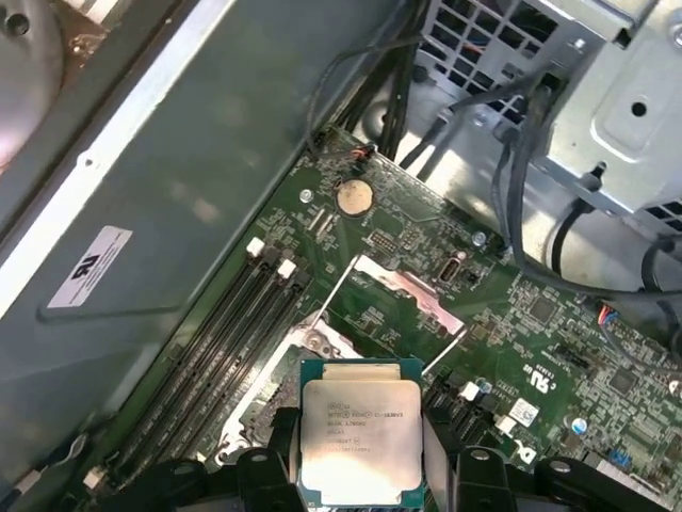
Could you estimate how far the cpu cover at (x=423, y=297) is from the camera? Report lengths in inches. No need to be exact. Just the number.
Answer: 9
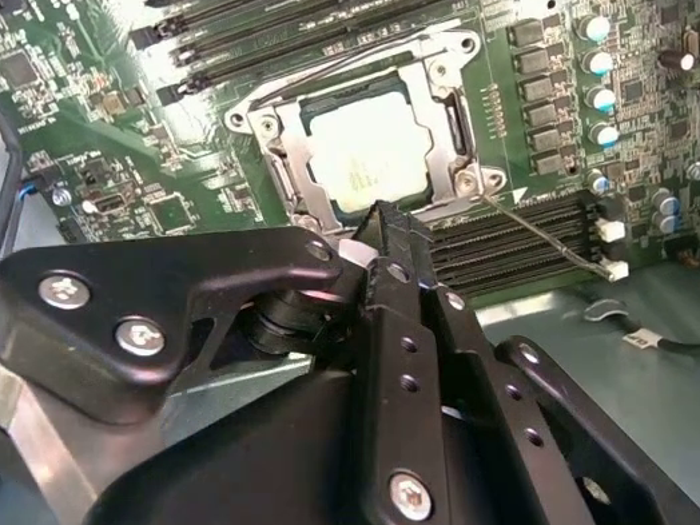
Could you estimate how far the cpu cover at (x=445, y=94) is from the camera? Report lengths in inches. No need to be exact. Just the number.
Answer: 8
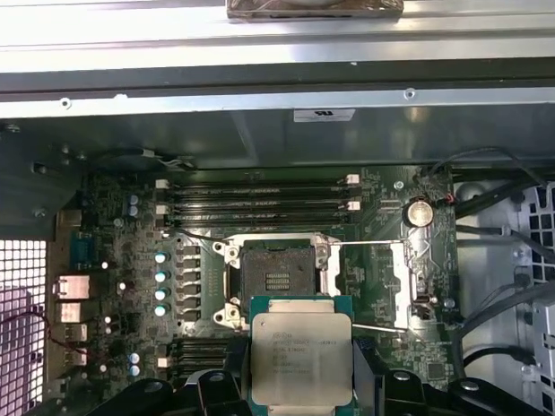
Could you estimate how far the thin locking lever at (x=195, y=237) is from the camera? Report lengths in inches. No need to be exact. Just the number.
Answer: 11
